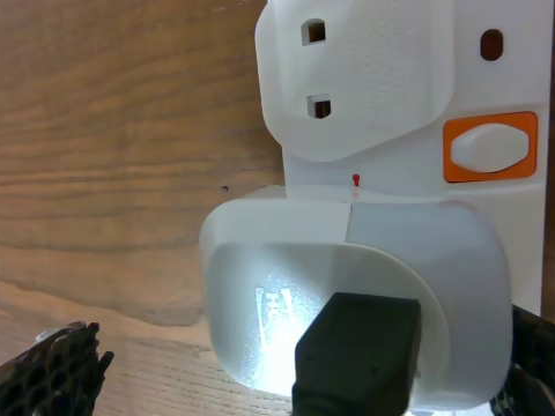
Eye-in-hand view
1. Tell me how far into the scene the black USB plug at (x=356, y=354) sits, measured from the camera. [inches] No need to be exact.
Approx. 2 in
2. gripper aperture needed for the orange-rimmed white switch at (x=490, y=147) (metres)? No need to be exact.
Approx. 0.02 m
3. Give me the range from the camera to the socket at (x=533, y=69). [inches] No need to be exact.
Approx. 3 in
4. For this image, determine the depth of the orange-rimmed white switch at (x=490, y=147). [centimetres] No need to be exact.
Approx. 9 cm
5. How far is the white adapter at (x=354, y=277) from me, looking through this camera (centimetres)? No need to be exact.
Approx. 7 cm
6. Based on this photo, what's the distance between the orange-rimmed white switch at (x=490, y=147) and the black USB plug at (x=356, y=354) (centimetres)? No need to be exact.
Approx. 6 cm
